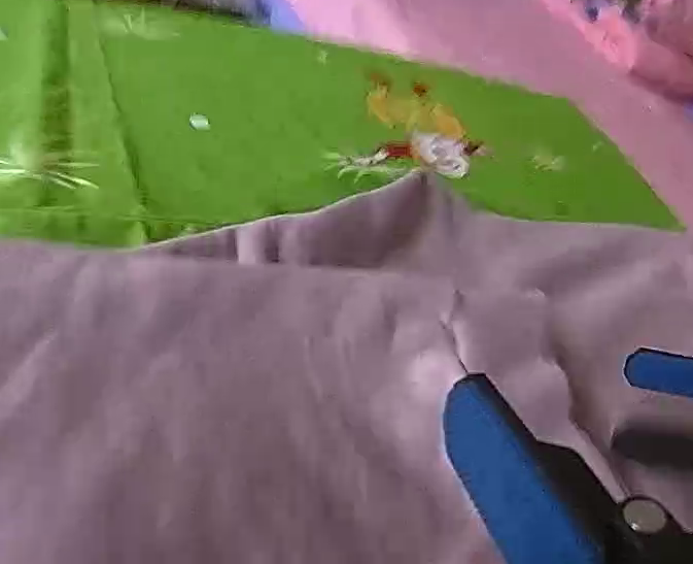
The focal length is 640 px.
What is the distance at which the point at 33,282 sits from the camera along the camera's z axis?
0.198m

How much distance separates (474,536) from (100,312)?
152mm

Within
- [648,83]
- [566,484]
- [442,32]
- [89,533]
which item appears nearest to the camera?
[566,484]

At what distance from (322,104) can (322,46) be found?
0.108 meters

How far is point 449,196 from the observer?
392mm

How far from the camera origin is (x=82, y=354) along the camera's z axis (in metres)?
0.193

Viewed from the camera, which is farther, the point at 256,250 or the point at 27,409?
the point at 256,250

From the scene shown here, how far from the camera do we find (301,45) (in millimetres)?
526

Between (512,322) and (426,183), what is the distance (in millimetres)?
121

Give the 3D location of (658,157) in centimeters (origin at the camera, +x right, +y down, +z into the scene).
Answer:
(60.0, -20.8, 108.0)

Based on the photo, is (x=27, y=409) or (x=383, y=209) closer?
(x=27, y=409)

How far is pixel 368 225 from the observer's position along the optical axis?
1.085ft

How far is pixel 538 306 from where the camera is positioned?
0.317m

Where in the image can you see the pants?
(189, 478)

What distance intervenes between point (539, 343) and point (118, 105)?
27.7cm

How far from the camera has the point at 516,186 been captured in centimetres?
50.7

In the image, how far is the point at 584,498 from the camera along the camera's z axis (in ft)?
0.253

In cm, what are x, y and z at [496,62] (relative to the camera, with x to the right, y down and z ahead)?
(27.5, -36.5, 104.0)
